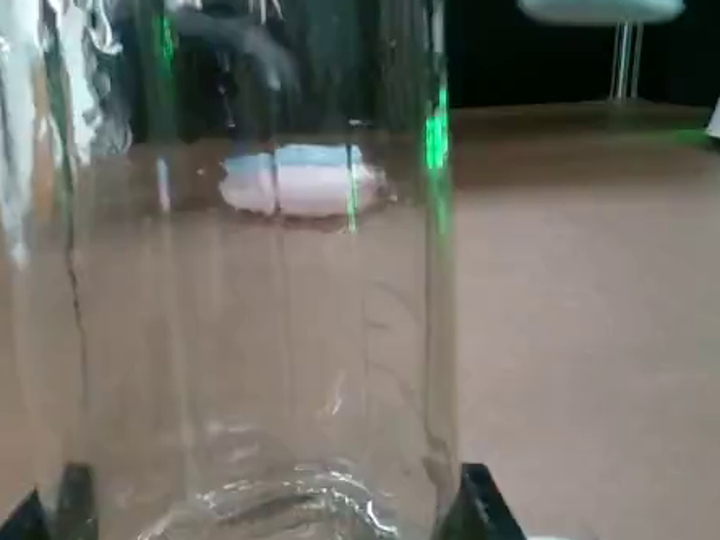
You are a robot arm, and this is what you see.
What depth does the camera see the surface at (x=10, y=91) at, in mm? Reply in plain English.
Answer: Its depth is about 154 millimetres.
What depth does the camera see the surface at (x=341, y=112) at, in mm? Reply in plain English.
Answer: Its depth is about 184 millimetres.
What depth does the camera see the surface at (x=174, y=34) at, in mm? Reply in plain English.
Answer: Its depth is about 150 millimetres.
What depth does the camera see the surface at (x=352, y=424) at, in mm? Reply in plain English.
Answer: Its depth is about 142 millimetres.
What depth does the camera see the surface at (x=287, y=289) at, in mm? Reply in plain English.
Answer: Its depth is about 161 millimetres.
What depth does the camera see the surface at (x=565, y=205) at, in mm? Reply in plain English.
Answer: Its depth is about 488 millimetres.
